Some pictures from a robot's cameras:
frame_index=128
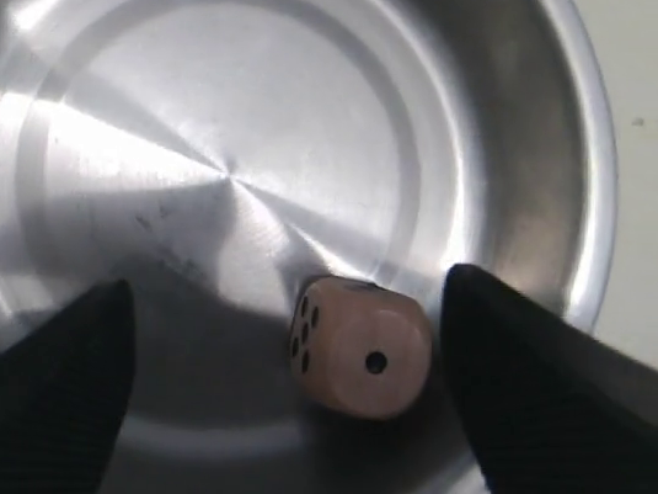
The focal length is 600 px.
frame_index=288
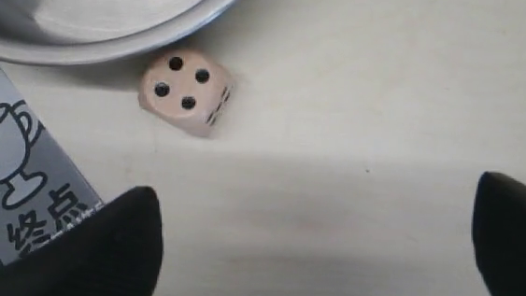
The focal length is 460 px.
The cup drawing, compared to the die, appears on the left side in the image.
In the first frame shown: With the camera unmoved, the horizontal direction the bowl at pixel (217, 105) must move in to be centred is right.
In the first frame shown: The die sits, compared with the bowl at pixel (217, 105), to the right in the photo.
